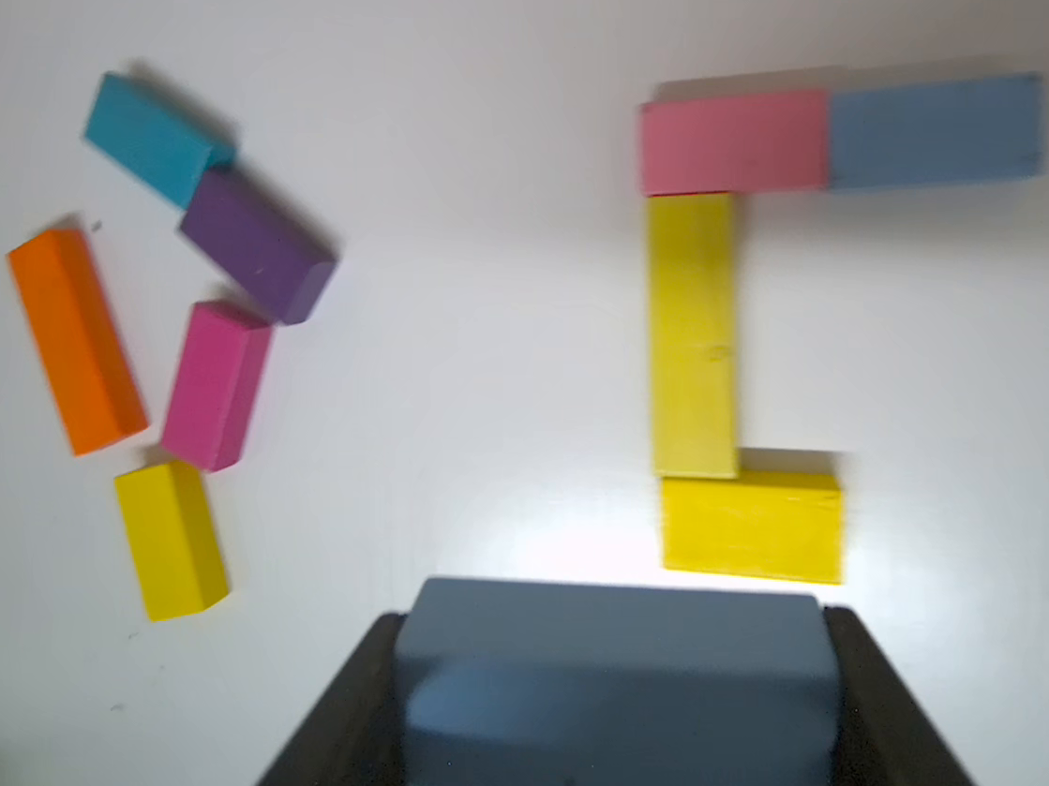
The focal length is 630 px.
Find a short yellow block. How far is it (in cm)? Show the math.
Position in the image: (754, 526)
Edges: (662, 518), (843, 530)
Size in the image = √((843 − 662)² + (530 − 518)²) = 181 px
Actual size ≈ 5.9 cm
Distance = focal length × actual size ÷ size in the image = 630 × 5.9 ÷ 181 = 20.5 cm
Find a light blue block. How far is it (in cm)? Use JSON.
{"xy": [612, 722], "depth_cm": 8.2}
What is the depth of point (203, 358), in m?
0.256
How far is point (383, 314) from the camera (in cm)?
25.2
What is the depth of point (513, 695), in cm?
8.3
